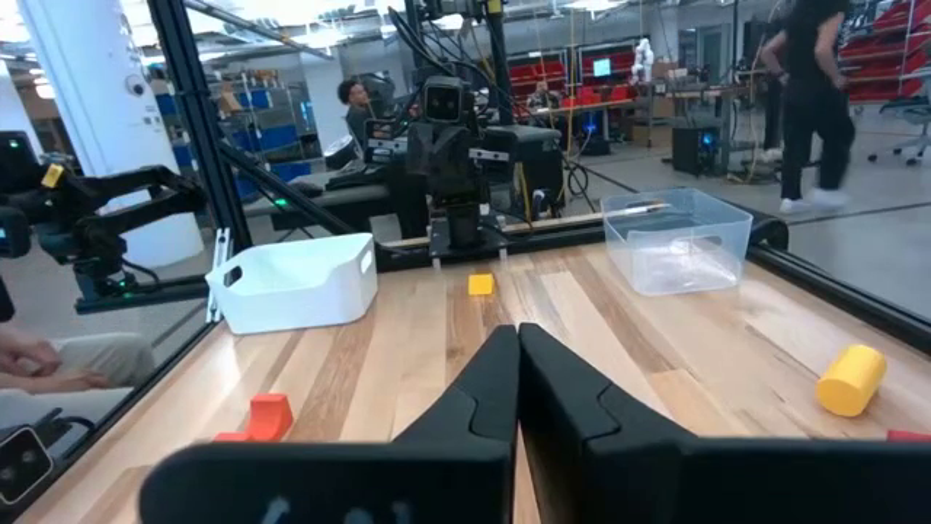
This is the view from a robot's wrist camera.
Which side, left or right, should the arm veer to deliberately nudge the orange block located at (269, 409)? left
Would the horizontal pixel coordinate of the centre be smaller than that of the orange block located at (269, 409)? no
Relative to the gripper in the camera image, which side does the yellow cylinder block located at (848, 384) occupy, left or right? right
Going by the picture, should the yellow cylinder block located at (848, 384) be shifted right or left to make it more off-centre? right
